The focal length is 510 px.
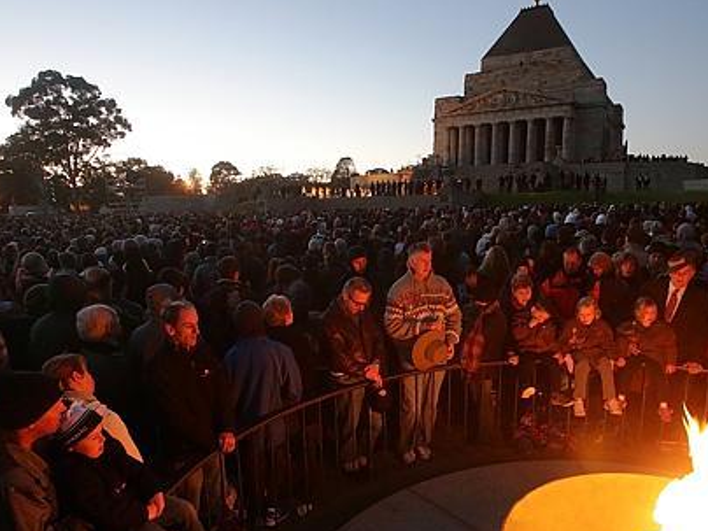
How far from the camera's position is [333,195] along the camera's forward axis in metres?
48.0

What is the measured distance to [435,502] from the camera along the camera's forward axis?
4.53 metres

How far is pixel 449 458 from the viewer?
5.40m

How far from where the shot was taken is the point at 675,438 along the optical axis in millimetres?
5452

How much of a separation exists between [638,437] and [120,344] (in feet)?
17.8

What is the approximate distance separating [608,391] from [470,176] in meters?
48.4

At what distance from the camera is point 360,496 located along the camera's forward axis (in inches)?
187

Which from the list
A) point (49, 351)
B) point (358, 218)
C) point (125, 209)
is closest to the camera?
point (49, 351)

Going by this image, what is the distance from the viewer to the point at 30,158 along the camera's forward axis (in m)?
59.1

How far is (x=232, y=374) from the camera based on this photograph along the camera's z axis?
453 cm

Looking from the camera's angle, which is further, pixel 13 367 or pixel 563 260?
pixel 563 260

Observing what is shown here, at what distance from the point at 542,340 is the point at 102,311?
14.0 ft

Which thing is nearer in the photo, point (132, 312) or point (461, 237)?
point (132, 312)

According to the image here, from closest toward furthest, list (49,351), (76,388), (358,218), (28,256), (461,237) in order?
(76,388), (49,351), (28,256), (461,237), (358,218)

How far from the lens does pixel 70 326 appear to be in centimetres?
485

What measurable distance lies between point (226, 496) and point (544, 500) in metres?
2.54

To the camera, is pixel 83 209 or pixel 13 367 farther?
pixel 83 209

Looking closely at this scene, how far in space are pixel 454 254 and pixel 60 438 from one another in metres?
8.21

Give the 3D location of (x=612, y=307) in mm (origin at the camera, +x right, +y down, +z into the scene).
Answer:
(3118, 503, 5997)

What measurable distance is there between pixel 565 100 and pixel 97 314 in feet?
208

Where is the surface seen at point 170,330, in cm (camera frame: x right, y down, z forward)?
(-133, 47, 389)

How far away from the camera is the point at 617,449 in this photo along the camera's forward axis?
5421 millimetres

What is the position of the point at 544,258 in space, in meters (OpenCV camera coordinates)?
(2.65, -0.10, 6.95)
